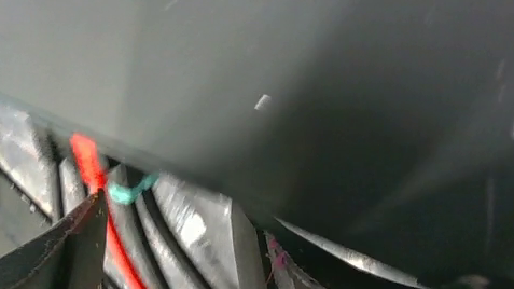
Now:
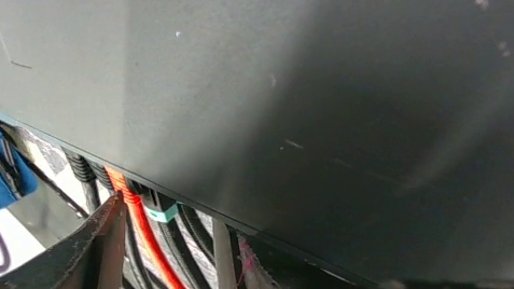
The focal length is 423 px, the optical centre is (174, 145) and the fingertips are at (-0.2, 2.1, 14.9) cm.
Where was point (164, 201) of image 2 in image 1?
[132, 179]
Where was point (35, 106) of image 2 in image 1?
[20, 77]
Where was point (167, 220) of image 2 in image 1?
[129, 202]
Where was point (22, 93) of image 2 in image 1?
[6, 63]
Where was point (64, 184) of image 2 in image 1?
[19, 177]
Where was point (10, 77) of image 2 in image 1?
out of view
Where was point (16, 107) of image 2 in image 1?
out of view
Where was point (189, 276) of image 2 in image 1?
[147, 265]
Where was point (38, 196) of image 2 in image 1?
out of view
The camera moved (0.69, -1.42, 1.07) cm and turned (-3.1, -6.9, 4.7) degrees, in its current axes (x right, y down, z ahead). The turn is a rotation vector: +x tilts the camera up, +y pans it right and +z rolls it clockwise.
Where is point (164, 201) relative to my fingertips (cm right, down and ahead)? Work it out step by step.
In image 1: (132, 179)
Lens distortion: small
With the camera's turn undone = (132, 179) rotated by (3.1, 6.9, -4.7) degrees = (185, 157)
Disparity in y = 157 - 201 = -44 px
Pixels from centre = 157 - 145 = 12 px
Depth = (focal length · move down - pixels from centre · move ahead) / disparity = (423 · (-1.42) - 12 · 1.07) / (-44) = (-600.66 - 12.84) / (-44) = -613.5 / (-44) = 13.9 cm
Right of the camera = (x - centre x) · depth / focal length = (164 - 174) · 13.9 / 423 = -0.3 cm
Down from the camera = (y - centre y) · depth / focal length = (201 - 145) · 13.9 / 423 = 1.8 cm
Offset = (right, down, depth) - fingertips = (-0.3, 1.8, 13.9) - (-0.2, 2.1, 14.9) = (-0.1, -0.3, -1.0) cm
Would closing now pinch that exact spot? yes
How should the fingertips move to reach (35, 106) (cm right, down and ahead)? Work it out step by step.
In image 1: (20, 77)
Lens distortion: small
With the camera's turn undone = (20, 77) rotated by (3.1, 6.9, -4.7) degrees = (69, 67)
Disparity in y = 67 - 106 = -39 px
Pixels from centre = 67 - 145 = -78 px
Depth = (focal length · move down - pixels from centre · move ahead) / disparity = (423 · (-1.42) - (-78) · 1.07) / (-39) = (-600.66 - (-83.46)) / (-39) = -517.2 / (-39) = 13.3 cm
Right of the camera = (x - centre x) · depth / focal length = (35 - 174) · 13.3 / 423 = -4.4 cm
Down from the camera = (y - centre y) · depth / focal length = (106 - 145) · 13.3 / 423 = -1.2 cm
Offset = (right, down, depth) - fingertips = (-4.4, -1.2, 13.3) - (-0.2, 2.1, 14.9) = (-4.2, -3.3, -1.6) cm
Would closing now pinch that exact spot? no
